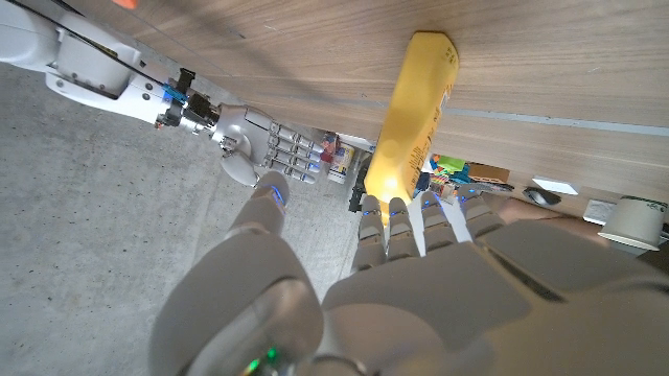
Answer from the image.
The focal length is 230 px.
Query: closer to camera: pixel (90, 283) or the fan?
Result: Not in view.
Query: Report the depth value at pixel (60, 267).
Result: 65.3cm.
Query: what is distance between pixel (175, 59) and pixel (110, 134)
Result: 27.0cm.
